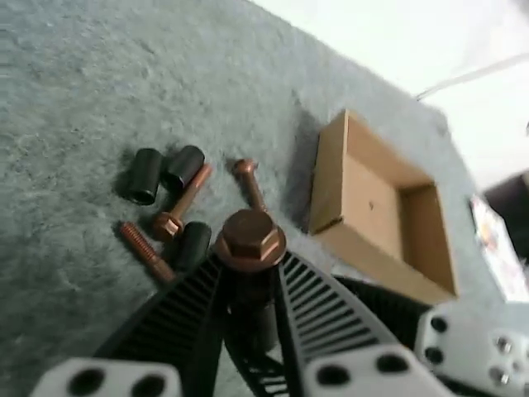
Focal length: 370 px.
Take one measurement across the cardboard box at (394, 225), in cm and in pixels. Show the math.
Actual span: about 16.5 cm
Endpoints: (317, 160), (454, 276)
Span in pixels = sqrt((454 - 317)^2 + (276 - 160)^2) = 180 px
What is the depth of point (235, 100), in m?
0.323
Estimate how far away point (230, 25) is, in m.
0.370
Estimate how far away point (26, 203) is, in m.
0.182
